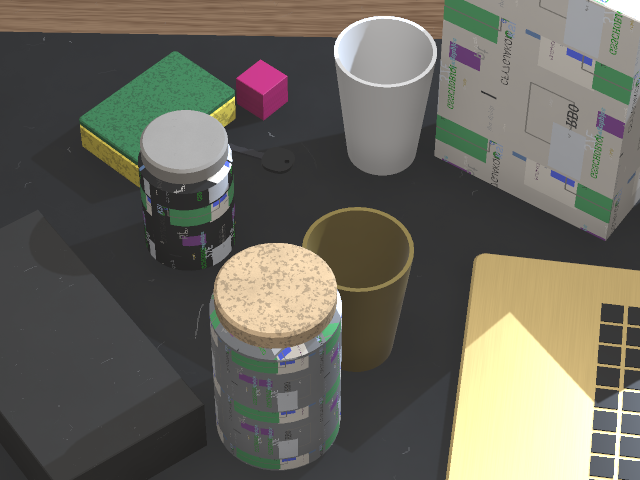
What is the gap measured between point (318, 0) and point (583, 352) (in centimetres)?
154.8

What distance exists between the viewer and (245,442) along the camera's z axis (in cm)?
132.4

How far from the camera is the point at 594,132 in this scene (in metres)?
1.411

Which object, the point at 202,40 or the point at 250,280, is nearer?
the point at 250,280

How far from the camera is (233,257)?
127.6 cm

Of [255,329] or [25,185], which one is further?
[25,185]

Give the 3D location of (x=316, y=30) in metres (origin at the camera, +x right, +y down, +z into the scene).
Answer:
(-0.005, -0.297, 2.833)

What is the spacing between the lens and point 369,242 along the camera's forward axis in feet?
4.535

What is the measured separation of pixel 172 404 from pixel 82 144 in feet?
0.972

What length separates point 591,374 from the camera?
1385 millimetres

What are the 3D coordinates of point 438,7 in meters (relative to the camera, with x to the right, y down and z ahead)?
(0.170, -0.333, 2.865)

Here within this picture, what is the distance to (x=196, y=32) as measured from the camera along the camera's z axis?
283.0 cm

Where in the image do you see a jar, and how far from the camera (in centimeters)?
(187, 190), 139.1 centimeters

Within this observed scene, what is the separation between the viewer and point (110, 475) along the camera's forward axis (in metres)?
1.308

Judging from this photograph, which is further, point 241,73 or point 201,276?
point 241,73

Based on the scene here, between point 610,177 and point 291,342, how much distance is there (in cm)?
31.4

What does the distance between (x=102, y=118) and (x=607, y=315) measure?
0.410 metres

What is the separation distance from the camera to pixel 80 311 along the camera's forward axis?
1.374 m
